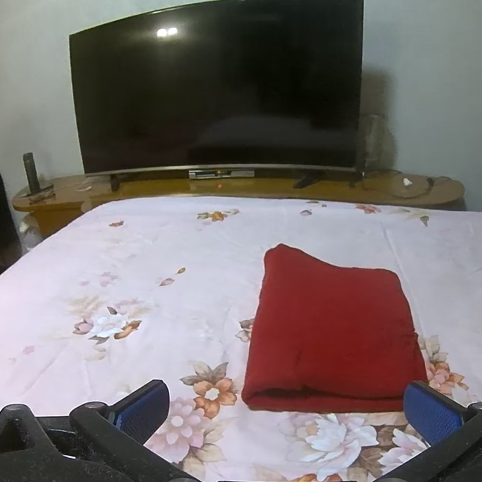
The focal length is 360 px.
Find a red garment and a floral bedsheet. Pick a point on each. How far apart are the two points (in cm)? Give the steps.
Red garment: at (330, 336), depth ≈ 44.3 cm
Floral bedsheet: at (96, 272), depth ≈ 62.9 cm
Difference in the image plane ≈ 43.5 cm
Depth difference = 62.9 - 44.3 = 18.6 cm
Distance = sqrt(difference in the image plane^2 + depth difference^2) = sqrt(43.5^2 + 18.6^2) = 47.3 cm
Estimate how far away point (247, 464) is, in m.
0.349
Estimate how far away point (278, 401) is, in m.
0.405
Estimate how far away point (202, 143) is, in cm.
125.8
